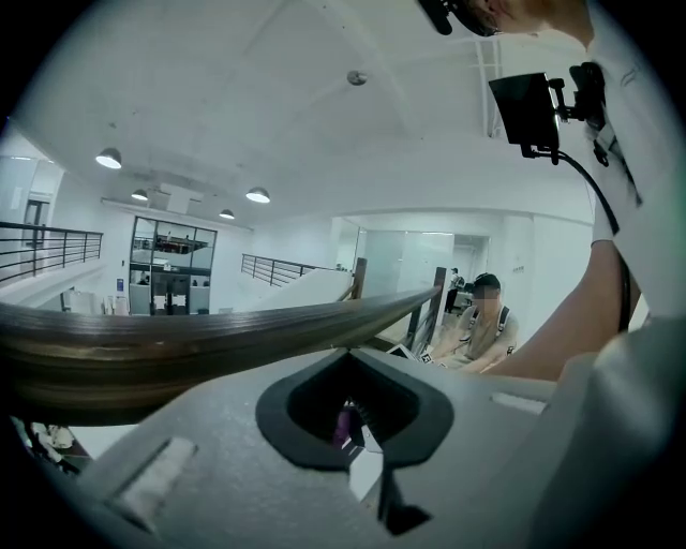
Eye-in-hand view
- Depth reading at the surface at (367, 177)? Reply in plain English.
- Roughly 9.4ft.
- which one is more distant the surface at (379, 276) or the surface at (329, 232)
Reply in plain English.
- The surface at (379, 276).
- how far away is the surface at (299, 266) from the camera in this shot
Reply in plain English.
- I'd estimate 13.3ft.
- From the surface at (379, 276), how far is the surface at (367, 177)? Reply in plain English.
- Roughly 9.0ft.
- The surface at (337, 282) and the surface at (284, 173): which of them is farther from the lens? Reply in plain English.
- the surface at (284, 173)
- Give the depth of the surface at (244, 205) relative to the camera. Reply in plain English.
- It's about 18.1ft away.
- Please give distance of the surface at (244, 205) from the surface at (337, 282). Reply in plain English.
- About 18.1ft.
